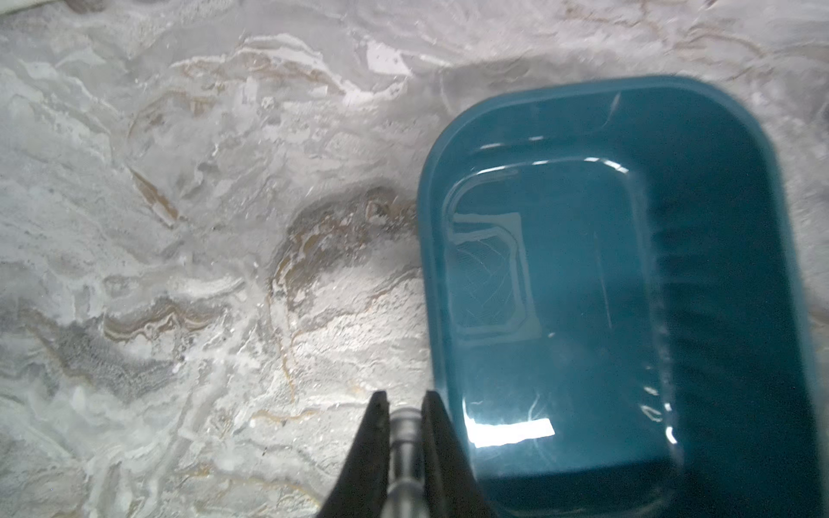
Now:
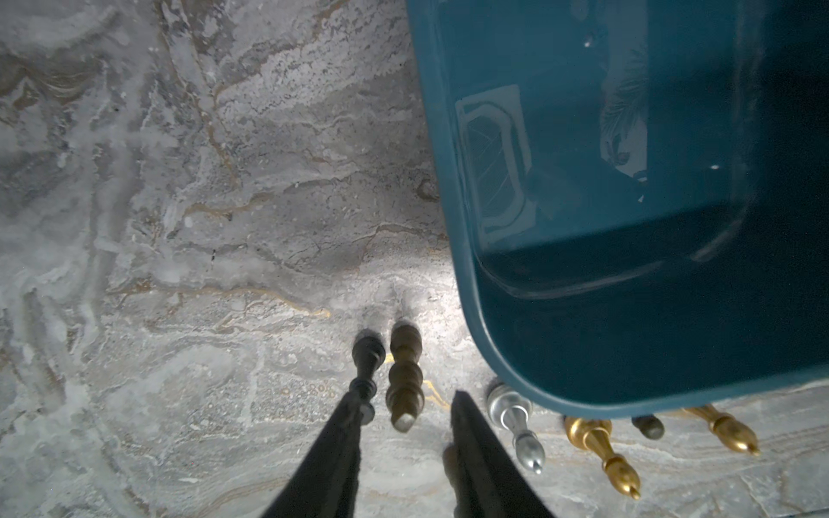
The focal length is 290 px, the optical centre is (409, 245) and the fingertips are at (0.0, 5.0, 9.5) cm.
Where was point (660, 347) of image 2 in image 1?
out of view
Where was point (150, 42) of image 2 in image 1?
[259, 301]
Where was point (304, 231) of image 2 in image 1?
[337, 440]
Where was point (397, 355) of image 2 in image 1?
out of view
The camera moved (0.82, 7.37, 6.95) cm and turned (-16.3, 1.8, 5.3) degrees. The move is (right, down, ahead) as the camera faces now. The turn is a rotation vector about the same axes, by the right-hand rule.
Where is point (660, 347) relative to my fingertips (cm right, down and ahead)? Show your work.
Same point in image 1: out of view, so can't triangulate
Depth ~ 11.0 cm
Right of the camera ~ 9.6 cm
Down from the camera ~ 3.6 cm
Offset = (right, down, depth) - fingertips = (9.6, 3.6, 11.0) - (0.0, 5.0, 9.5) = (9.6, -1.4, 1.5) cm
Is that point where the fingertips would close? no
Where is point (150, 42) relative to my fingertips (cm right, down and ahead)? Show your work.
Same point in image 1: (259, 301)
Lens distortion: small, but non-square pixels can throw off triangulation
Depth ~ 12.9 cm
Right of the camera ~ -11.5 cm
Down from the camera ~ -8.5 cm
Offset = (right, down, depth) - fingertips = (-11.5, -8.5, 12.9) - (0.0, 5.0, 9.5) = (-11.5, -13.5, 3.4) cm
Is that point where the fingertips would close? no
